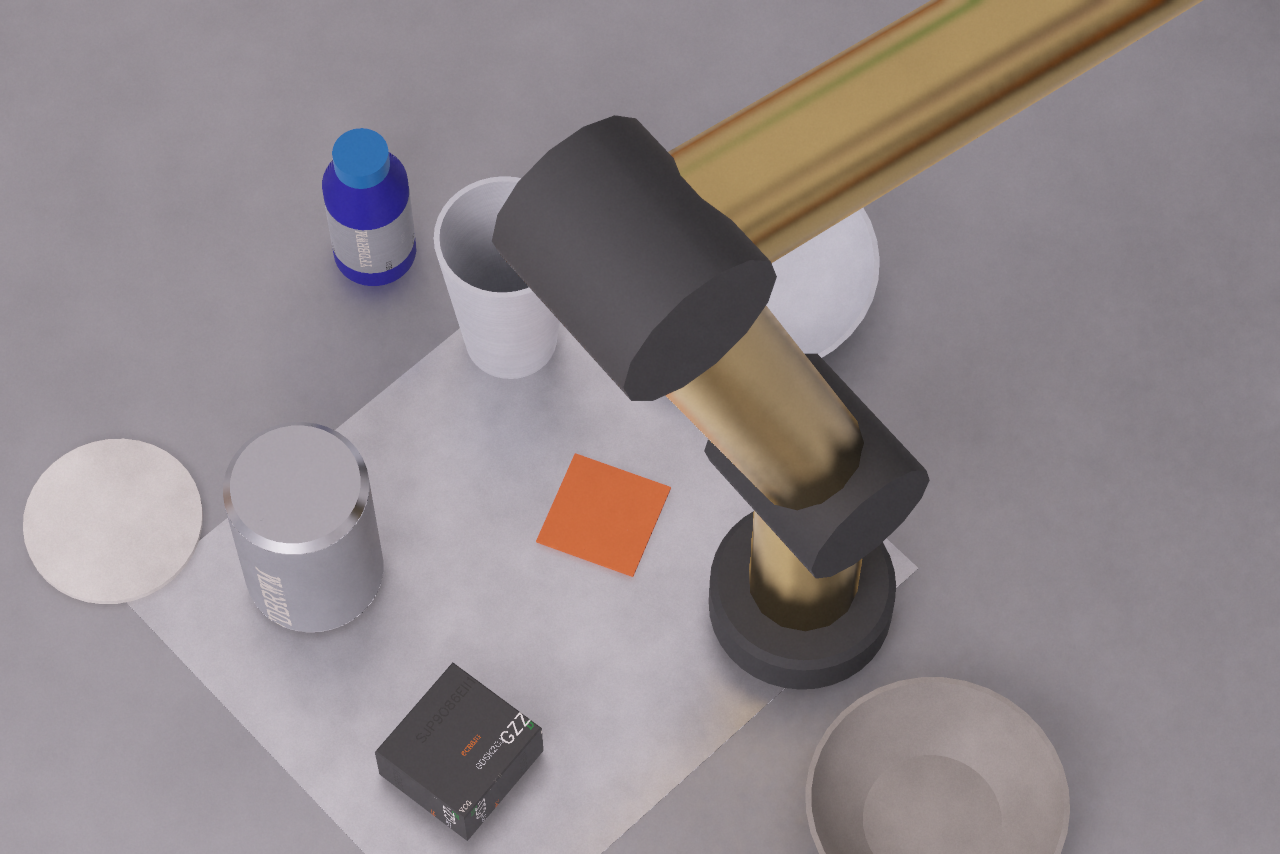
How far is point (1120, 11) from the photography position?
130.5cm

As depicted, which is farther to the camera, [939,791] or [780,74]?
[780,74]

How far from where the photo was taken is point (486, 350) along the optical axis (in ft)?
5.67

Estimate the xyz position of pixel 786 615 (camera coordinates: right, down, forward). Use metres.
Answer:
(0.075, 0.097, 1.644)

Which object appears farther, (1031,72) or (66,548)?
(66,548)

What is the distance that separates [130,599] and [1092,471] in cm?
52.3

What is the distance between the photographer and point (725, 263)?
117.8 centimetres

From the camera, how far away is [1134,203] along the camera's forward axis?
71.37 inches

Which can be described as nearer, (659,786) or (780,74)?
(659,786)

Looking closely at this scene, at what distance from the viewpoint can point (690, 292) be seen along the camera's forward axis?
1.17 meters

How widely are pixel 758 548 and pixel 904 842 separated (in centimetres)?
17.4

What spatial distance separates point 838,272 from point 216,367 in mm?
349

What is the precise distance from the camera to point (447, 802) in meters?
1.62

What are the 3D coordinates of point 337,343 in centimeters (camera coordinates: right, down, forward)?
(-16.8, -4.6, 177.3)

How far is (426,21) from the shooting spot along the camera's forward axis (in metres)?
1.87

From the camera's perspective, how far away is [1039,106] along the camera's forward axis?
6.041 ft

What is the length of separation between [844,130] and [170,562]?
23.91 inches
